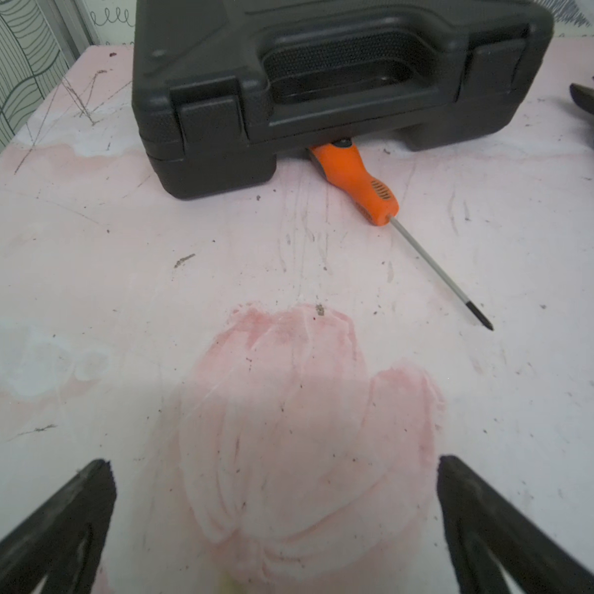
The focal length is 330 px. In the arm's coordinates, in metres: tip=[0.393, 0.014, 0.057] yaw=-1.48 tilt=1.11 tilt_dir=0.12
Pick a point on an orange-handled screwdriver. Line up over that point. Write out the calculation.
Orange-handled screwdriver: pixel (363, 187)
Spot straight below the gripper: (283, 496)
Error right in the picture ≈ 0.050 m
Error up in the picture ≈ 0.140 m
Picture right, in the arm's axes = (cos(yaw), sin(yaw)) = (cos(-1.48), sin(-1.48)) = (0.091, -0.996)
Picture up, in the arm's axes = (-sin(yaw), cos(yaw)) = (0.996, 0.091)
Move = error right × picture right + error up × picture up = 0.050 × (0.091, -0.996) + 0.140 × (0.996, 0.091) = (0.144, -0.037) m
New position = tip + move = (0.393, 0.014) + (0.144, -0.037) = (0.537, -0.023) m
Distance to move = √(0.144² + (-0.037)²) = 0.149 m
Already lined up (within 0.02 m)? 0.149 ≥ 0.02, so no
